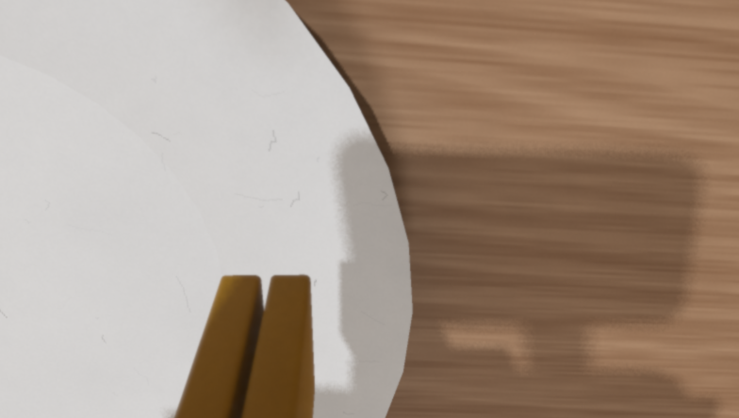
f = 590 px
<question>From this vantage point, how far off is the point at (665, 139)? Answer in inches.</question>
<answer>About 4.9 in.</answer>
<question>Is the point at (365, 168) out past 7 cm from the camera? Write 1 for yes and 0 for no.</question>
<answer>1</answer>
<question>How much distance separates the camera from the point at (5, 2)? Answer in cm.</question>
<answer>The camera is 10.0 cm from the point at (5, 2).</answer>
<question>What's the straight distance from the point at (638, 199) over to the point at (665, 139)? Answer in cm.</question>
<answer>1.5 cm or so.</answer>
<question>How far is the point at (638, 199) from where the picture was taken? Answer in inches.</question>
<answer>About 5.2 in.</answer>
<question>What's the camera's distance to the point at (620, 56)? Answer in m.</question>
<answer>Approximately 0.117 m.</answer>
